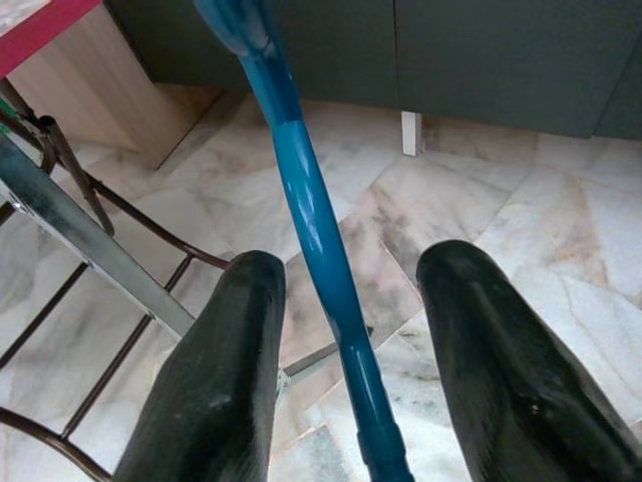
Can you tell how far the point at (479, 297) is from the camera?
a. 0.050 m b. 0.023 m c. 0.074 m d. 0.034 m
c. 0.074 m

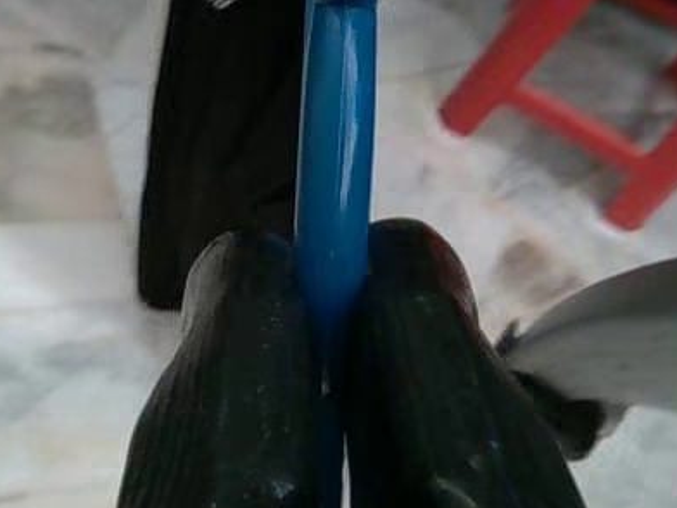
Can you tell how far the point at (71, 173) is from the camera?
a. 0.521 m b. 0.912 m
b. 0.912 m

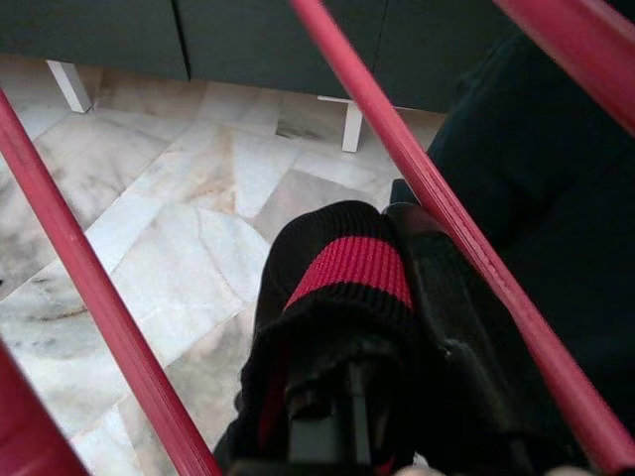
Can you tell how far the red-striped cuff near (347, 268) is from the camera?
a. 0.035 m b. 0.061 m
b. 0.061 m

